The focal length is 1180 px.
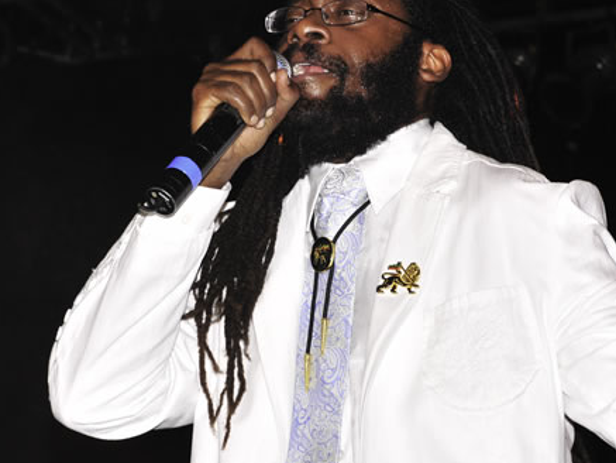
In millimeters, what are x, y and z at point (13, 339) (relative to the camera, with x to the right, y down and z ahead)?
(-1818, 666, 7297)

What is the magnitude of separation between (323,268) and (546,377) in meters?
0.40

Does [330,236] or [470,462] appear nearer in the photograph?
[470,462]

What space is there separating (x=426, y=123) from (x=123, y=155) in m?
5.45

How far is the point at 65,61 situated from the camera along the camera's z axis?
7.06m

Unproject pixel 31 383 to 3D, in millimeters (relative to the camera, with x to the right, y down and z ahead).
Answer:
(-1715, 941, 7341)

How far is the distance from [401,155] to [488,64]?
36 cm

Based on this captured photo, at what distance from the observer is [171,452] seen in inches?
287

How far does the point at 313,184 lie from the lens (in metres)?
2.03

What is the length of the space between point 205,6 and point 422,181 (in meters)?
4.78

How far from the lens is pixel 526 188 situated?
5.77 feet

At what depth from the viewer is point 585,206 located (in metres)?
1.73

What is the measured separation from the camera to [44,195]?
7.36 m

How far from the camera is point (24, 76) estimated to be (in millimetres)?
7293

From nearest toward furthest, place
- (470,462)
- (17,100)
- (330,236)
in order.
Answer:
(470,462) < (330,236) < (17,100)

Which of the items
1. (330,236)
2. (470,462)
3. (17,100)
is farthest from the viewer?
(17,100)

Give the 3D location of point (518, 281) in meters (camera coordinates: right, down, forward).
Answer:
(0.30, 0.07, 1.68)

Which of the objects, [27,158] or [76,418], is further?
[27,158]

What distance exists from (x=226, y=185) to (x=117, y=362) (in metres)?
0.31

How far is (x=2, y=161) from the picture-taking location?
729 centimetres

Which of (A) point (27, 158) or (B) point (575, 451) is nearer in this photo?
(B) point (575, 451)

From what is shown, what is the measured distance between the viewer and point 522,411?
1.60 meters

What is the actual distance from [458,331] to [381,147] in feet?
1.55
